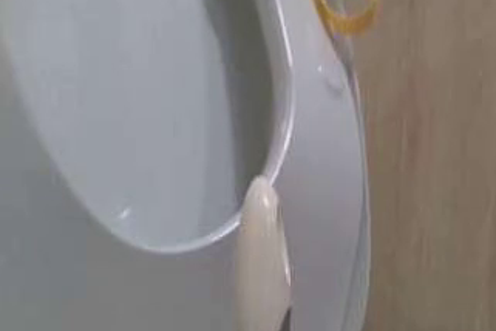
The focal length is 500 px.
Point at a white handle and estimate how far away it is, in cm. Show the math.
Position in the image: (261, 272)
Endpoints: (236, 304), (291, 305)
Span in pixels = sqrt((291 - 236)**2 + (305 - 304)**2) = 55 px
Actual span ~ 2.1 cm
Depth = focal length * actual span / span in pixels = 500 * 2.1 / 55 = 19.1 cm
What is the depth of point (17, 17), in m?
0.278
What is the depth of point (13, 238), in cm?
21.4
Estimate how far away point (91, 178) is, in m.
0.299
